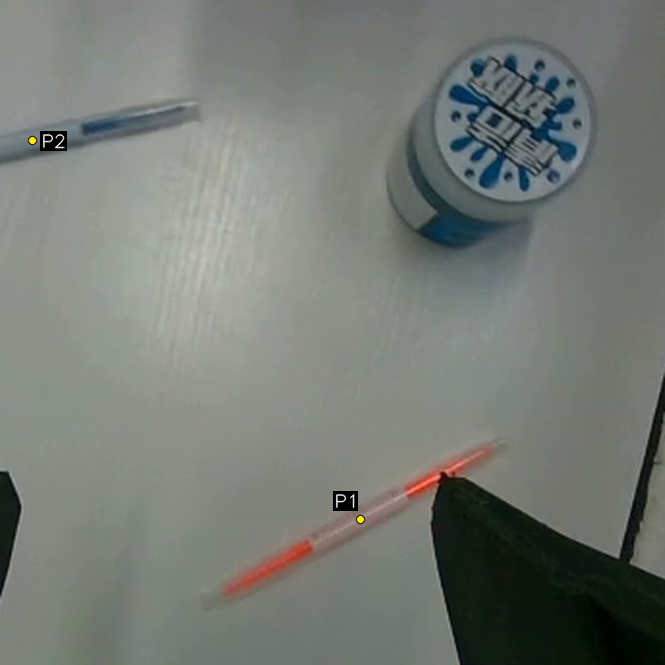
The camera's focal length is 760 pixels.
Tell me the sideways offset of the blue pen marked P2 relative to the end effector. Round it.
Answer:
Estimate: 0.09 m left.
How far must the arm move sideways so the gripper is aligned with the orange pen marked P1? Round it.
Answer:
Something like 0.06 m right.
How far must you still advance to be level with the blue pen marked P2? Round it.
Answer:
0.22 m.
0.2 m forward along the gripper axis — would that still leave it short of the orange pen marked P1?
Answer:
no
